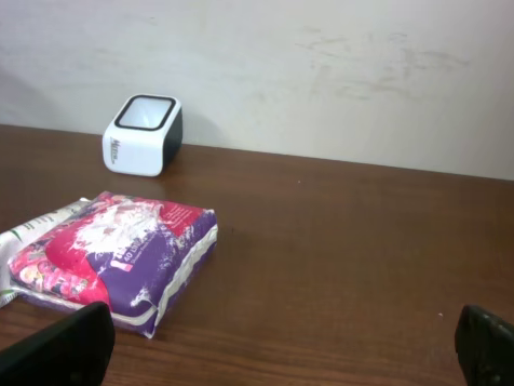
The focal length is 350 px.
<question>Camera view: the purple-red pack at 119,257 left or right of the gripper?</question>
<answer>left</answer>
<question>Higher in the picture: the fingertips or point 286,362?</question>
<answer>the fingertips</answer>
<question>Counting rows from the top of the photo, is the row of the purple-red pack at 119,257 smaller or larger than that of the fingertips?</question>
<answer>smaller</answer>
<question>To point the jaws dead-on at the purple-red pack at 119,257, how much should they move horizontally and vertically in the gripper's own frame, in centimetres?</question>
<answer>left 12.9 and down 8.8</answer>
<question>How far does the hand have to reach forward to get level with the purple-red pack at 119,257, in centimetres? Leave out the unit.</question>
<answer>15.5</answer>
